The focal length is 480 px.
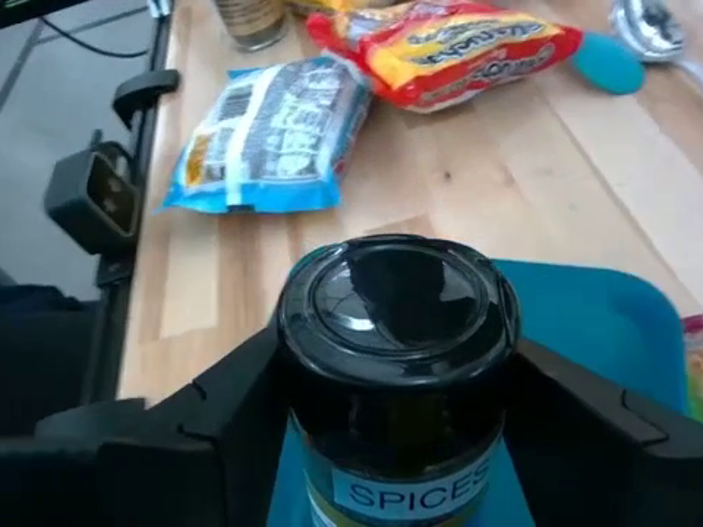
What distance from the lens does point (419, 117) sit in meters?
0.32

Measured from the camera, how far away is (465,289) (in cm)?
8.8

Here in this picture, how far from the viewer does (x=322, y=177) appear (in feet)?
0.86

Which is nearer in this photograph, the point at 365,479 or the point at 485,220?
the point at 365,479

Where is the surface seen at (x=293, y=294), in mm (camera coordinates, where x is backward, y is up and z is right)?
(-89, -6, -11)

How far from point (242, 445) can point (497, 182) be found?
23.8cm

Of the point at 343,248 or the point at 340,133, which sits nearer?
the point at 343,248

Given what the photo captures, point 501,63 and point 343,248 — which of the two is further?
point 501,63

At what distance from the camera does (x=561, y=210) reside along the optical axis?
0.827ft

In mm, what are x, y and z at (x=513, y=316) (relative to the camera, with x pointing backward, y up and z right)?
(-84, -9, 28)

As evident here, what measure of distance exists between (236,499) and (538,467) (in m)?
0.05

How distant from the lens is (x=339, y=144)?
0.908ft

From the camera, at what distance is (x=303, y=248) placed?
274 mm

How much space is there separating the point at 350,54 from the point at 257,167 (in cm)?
9.2

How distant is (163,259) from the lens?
0.29m

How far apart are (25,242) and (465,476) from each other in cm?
195.9

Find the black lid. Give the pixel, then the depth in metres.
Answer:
[399,315], 0.083 metres

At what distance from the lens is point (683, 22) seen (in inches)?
12.63
